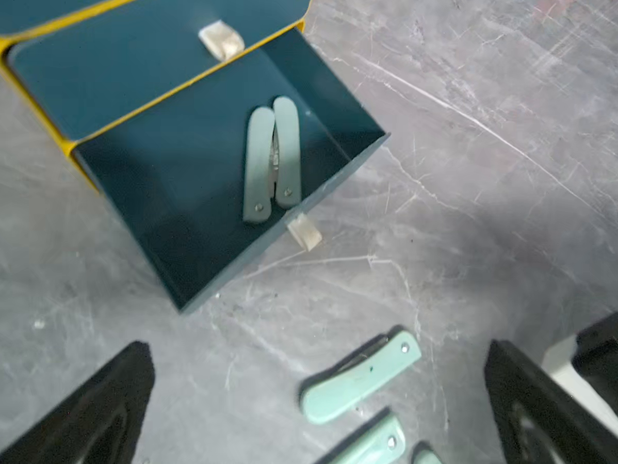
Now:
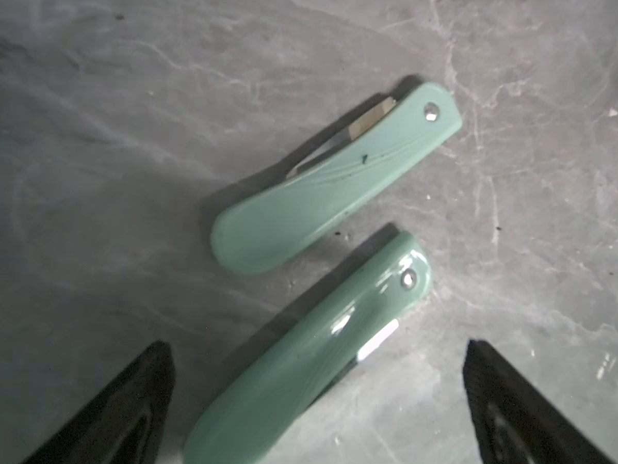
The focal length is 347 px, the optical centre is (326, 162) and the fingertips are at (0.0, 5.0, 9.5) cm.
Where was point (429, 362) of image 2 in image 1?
out of view
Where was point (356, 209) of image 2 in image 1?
[366, 396]
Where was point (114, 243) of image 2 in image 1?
[260, 398]
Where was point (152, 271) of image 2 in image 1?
[273, 415]
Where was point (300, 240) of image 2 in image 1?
[339, 409]
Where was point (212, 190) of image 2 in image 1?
[302, 377]
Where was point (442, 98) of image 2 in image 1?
[411, 340]
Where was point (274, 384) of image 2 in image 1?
out of view
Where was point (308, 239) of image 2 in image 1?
[342, 409]
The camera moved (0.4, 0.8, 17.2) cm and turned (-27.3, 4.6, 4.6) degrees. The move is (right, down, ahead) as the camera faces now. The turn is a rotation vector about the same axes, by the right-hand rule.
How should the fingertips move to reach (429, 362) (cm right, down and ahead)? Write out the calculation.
In image 1: out of view, so can't triangulate
Estimated depth ≈ 13.2 cm
Right of the camera ≈ 4.0 cm
Down from the camera ≈ 7.2 cm
From the fingertips = (right, down, depth) − fingertips = (4.0, 7.2, 13.2) − (0.0, 5.0, 9.5) = (4.0, 2.2, 3.7) cm
Between the fingers? no
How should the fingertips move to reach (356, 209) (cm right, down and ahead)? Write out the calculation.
In image 1: (366, 396)
Lens distortion: small
Without the rotation = (366, 396) rotated by (27.3, -4.6, -4.6) degrees = (343, 200)
Shift in x = 343 − 356 = -13 px
Pixels from centre = 343 − 326 = 17 px
Depth = (focal length × move right − pixels from centre × move ahead) / shift = (347 × 0.4 − 17 × 17.2) / (-13) = (138.8 − 292.4) / (-13) = -153.6 / (-13) = 11.8 cm
Right of the camera = (x − centre x) × depth / focal length = (356 − 326) × 11.8 / 347 = 1.0 cm
Down from the camera = (y − centre y) × depth / focal length = (209 − 162) × 11.8 / 347 = 1.6 cm
From the fingertips = (right, down, depth) − fingertips = (1.0, 1.6, 11.8) − (0.0, 5.0, 9.5) = (1.0, -3.4, 2.3) cm
Between the fingers? no
